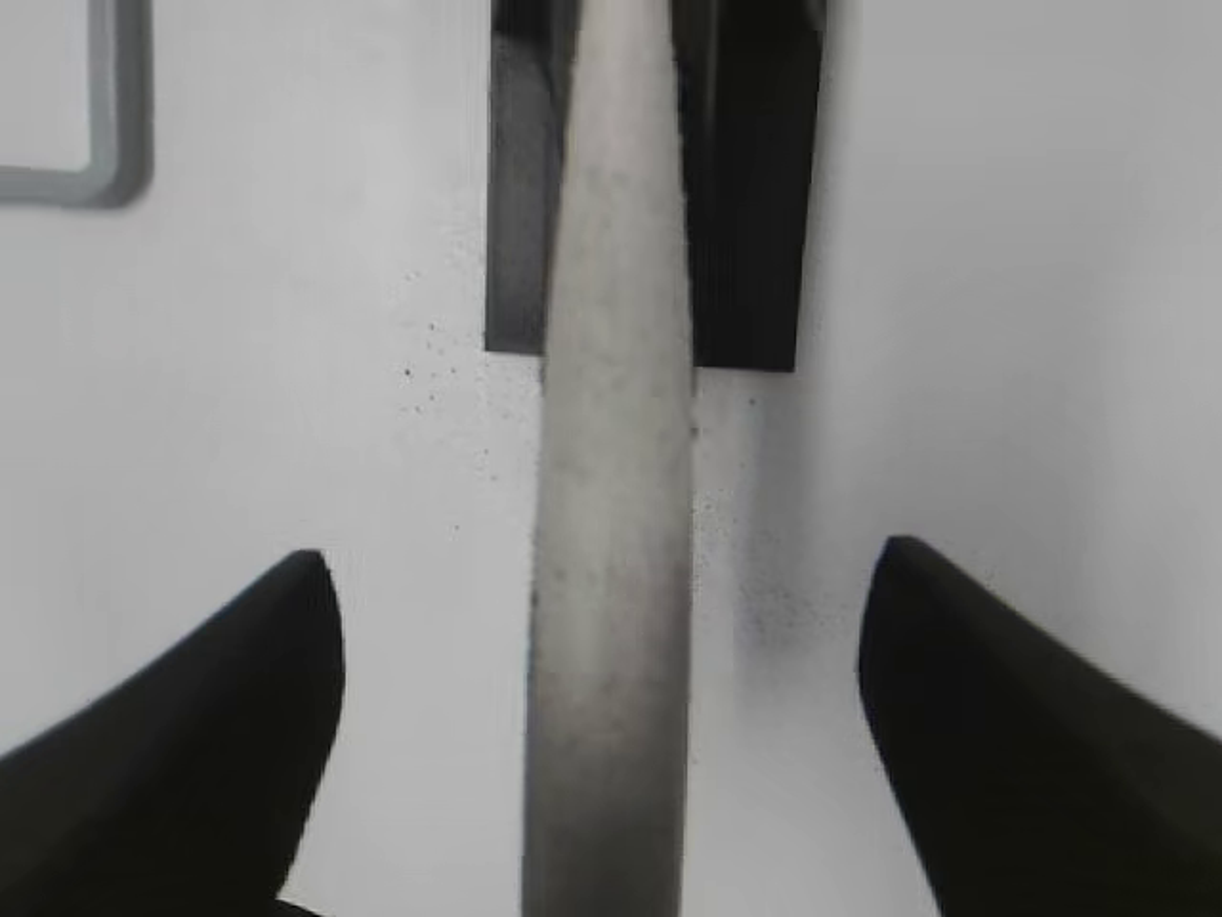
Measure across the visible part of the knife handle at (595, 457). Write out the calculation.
Actual size ≈ 1.7 cm
Edges: (540, 456), (691, 461)
Size in pixels = √((691 − 540)² + (461 − 456)²) = 151 px
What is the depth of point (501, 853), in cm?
26.6
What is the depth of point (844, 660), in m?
0.251
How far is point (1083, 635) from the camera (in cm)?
24.7
